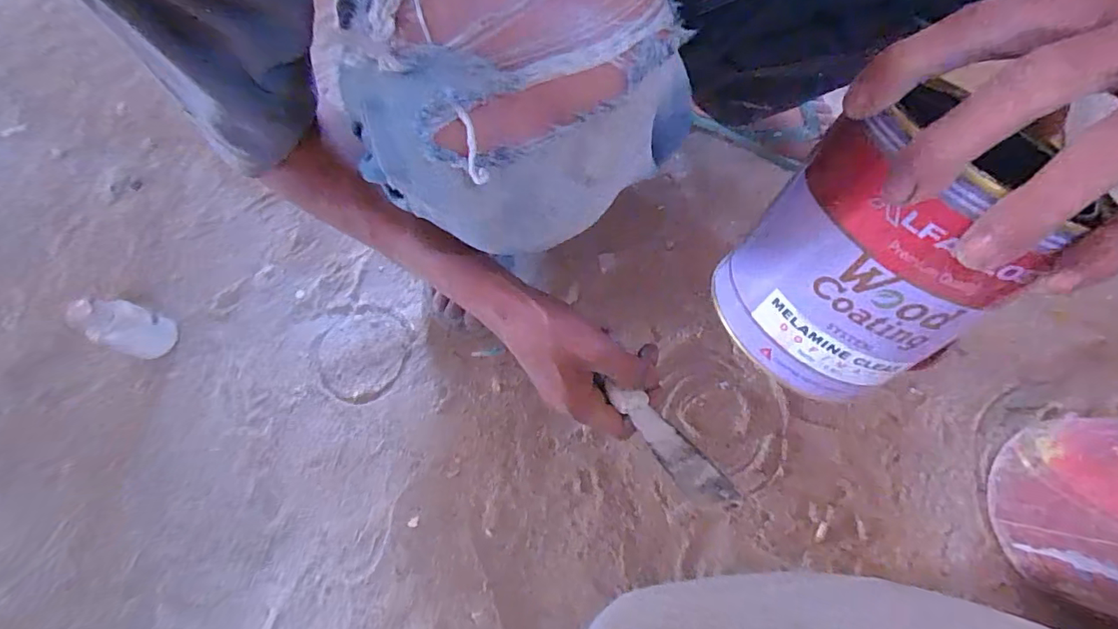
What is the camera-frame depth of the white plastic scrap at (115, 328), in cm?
55.8
